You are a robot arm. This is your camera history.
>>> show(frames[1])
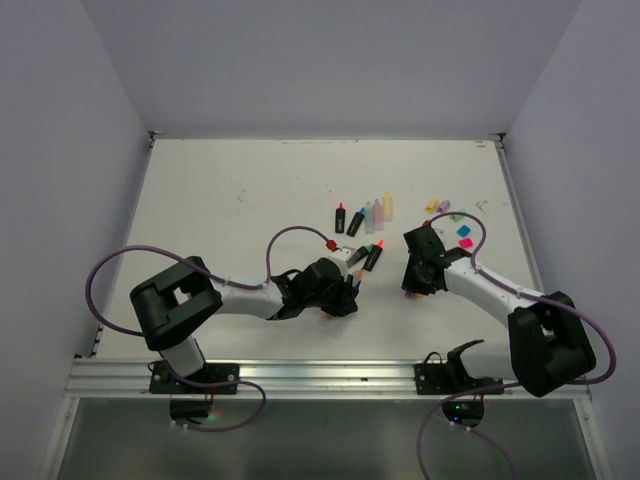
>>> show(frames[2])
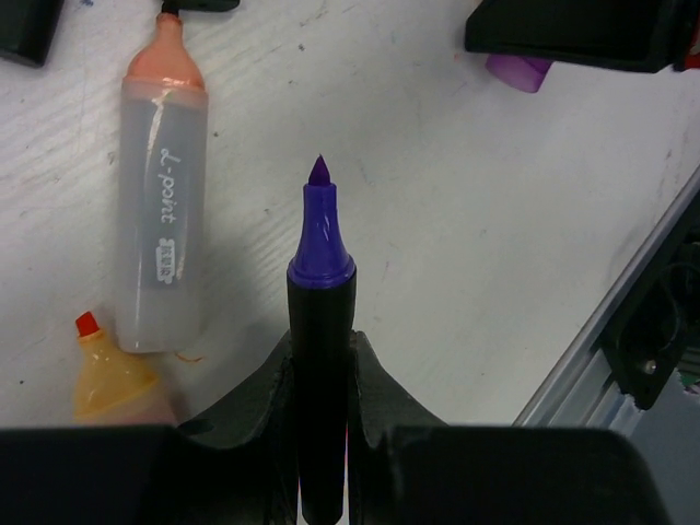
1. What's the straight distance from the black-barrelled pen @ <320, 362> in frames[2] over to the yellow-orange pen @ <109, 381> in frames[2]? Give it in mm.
63 mm.
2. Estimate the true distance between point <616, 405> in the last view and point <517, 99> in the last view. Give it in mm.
206 mm.
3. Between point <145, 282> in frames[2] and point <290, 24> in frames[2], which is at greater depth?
Point <290, 24> in frames[2].
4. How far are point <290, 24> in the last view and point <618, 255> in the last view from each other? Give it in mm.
237 mm.
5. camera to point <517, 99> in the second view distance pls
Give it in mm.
212 mm.
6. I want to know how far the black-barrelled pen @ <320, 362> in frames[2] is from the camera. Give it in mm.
109 mm.
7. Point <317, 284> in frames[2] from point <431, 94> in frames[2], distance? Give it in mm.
123 mm.
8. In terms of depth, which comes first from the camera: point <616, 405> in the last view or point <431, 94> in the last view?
Point <431, 94> in the last view.
